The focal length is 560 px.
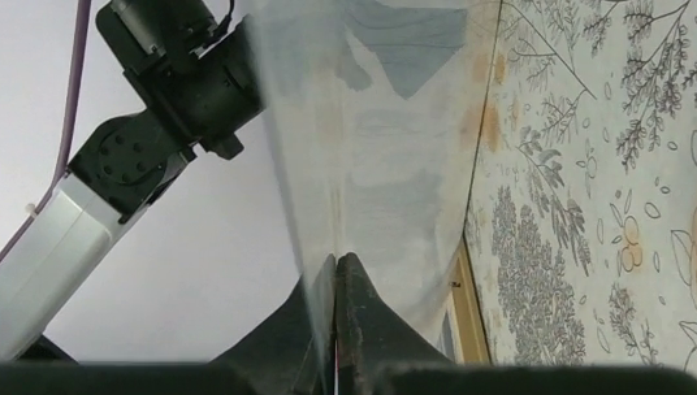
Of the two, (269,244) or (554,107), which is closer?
(554,107)

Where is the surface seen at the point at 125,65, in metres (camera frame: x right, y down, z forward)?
(-0.151, -0.090, 0.377)

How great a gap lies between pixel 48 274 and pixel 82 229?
0.162ft

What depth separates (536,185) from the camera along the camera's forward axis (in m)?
0.273

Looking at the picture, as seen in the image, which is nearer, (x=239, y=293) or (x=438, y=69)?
(x=438, y=69)

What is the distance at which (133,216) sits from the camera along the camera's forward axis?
1.302 feet

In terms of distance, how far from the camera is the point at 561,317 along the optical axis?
242mm

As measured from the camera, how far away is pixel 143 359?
2.922 ft

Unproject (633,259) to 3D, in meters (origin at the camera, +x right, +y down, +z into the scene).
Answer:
(0.090, 0.019, 0.178)

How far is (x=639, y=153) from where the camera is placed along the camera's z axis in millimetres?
174

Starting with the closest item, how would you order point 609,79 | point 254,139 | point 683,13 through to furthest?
1. point 683,13
2. point 609,79
3. point 254,139

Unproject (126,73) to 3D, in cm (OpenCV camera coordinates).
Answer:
(-15.0, -8.4, 37.7)

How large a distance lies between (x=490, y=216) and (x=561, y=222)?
0.408 feet

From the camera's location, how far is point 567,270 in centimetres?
23.5

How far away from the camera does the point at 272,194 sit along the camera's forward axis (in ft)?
2.226

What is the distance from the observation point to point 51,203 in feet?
1.259

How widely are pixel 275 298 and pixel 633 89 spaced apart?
0.669 meters

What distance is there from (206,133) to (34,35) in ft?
0.965

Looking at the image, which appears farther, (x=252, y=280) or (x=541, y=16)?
(x=252, y=280)

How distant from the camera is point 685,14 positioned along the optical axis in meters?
0.149

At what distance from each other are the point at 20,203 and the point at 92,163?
1.323ft

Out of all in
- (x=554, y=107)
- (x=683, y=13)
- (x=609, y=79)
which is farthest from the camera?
(x=554, y=107)

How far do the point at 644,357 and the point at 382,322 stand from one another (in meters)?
0.118
